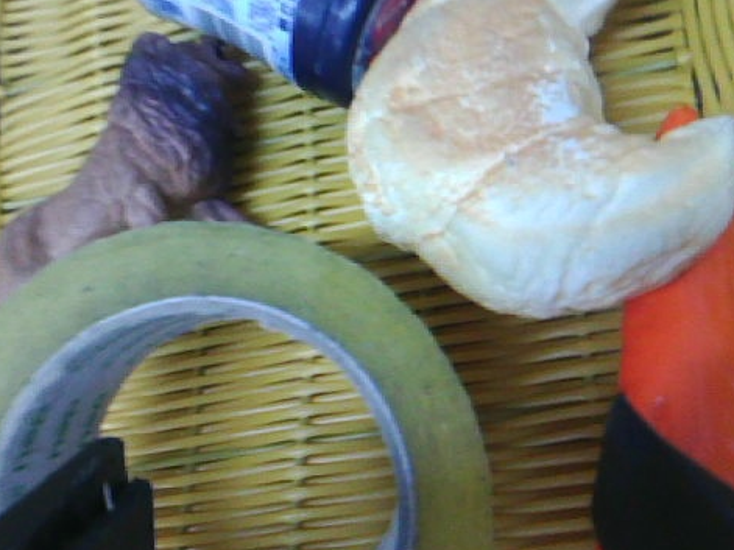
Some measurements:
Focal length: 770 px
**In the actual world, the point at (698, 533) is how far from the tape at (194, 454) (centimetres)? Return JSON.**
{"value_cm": 15.8}

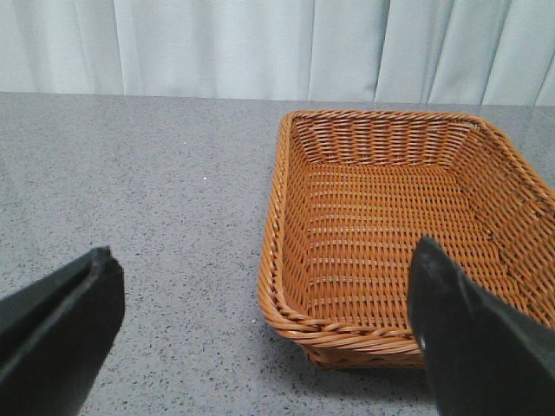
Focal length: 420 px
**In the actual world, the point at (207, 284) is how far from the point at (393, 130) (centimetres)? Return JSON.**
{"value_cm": 29.0}

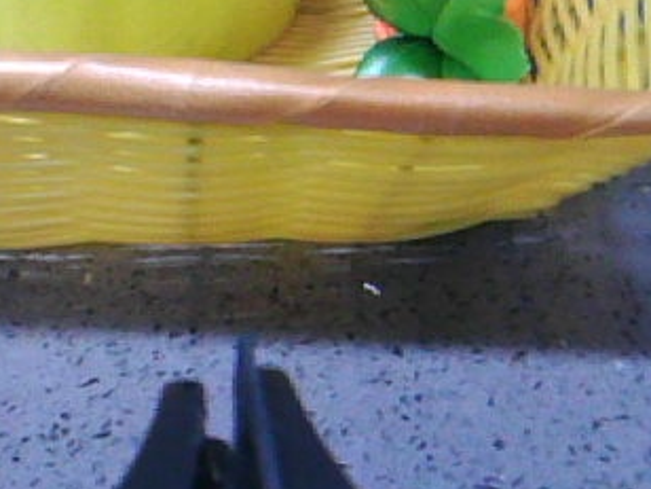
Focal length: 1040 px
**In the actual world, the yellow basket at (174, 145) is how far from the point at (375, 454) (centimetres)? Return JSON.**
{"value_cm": 6.8}

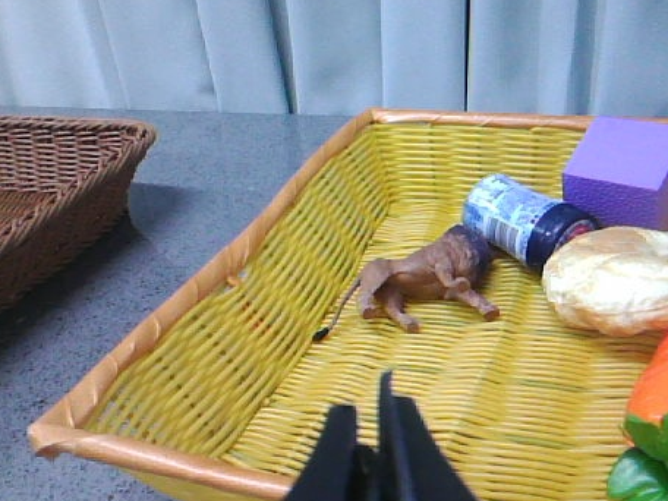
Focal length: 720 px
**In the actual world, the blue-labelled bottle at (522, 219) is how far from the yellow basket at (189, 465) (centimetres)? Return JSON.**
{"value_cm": 27.4}

